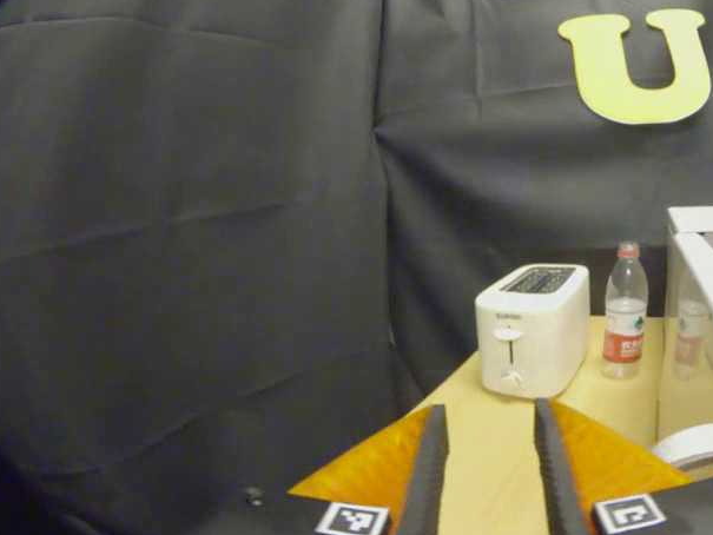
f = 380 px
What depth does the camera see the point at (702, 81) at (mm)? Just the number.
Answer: 425
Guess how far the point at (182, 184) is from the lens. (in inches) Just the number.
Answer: 24.4
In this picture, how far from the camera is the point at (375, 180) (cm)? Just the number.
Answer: 93.3
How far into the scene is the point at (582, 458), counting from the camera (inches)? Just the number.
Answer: 3.1
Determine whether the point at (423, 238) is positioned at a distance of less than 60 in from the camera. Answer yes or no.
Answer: Yes
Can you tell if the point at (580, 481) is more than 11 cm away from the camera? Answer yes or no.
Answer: No
